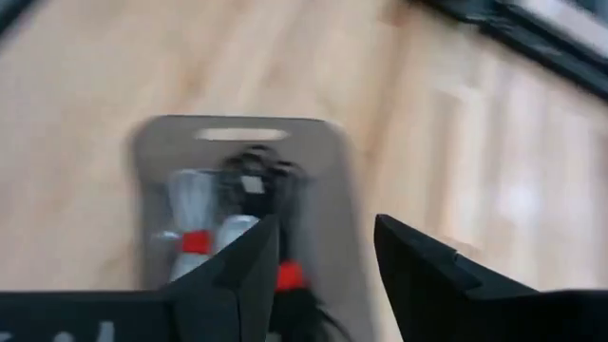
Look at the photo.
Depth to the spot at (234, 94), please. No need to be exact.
Close to 0.28 m.
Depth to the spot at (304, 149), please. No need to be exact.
Close to 0.23 m.
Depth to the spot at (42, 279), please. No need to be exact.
Close to 0.20 m.
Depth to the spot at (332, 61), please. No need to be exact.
Close to 0.33 m.
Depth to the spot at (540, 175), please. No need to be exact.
Close to 0.37 m.
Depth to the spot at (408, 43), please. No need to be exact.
Close to 0.37 m.
